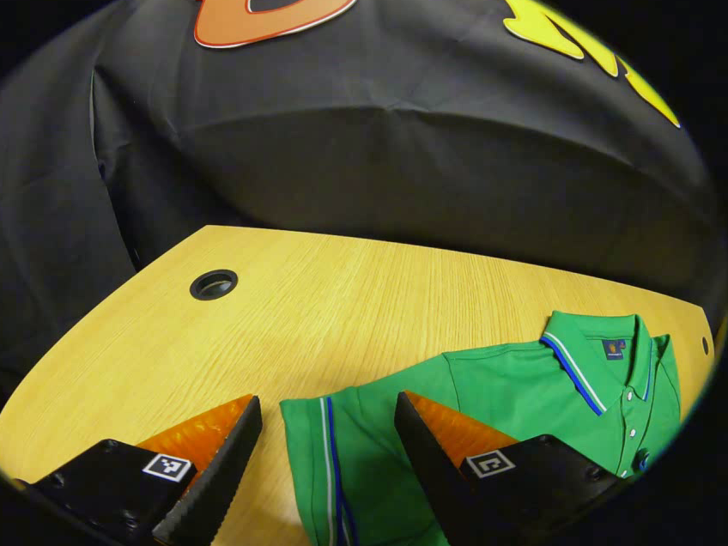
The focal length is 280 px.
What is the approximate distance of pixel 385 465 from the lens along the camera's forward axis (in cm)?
10.7

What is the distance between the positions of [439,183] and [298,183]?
0.17 metres

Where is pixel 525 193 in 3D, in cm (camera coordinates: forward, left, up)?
(25.1, -17.9, 10.0)

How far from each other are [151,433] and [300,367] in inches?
4.50

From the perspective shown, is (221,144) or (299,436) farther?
(221,144)

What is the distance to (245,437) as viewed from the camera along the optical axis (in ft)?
0.32

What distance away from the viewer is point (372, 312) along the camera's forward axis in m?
0.21

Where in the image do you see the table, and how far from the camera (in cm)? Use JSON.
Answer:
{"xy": [315, 318], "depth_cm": 20.3}

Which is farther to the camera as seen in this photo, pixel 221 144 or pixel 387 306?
pixel 221 144

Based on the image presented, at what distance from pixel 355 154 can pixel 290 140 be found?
0.08 m

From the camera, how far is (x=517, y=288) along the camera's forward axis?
240 millimetres

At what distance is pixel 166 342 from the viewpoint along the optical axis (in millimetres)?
169

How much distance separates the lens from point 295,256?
0.934 feet

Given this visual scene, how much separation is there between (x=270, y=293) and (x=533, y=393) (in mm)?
224

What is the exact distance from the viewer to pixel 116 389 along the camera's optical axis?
0.12 metres

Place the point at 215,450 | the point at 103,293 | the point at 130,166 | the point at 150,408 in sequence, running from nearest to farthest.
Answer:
1. the point at 215,450
2. the point at 150,408
3. the point at 130,166
4. the point at 103,293

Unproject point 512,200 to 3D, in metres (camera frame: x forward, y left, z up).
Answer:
(0.261, -0.165, 0.091)

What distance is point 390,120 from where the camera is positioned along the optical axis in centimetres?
24.5
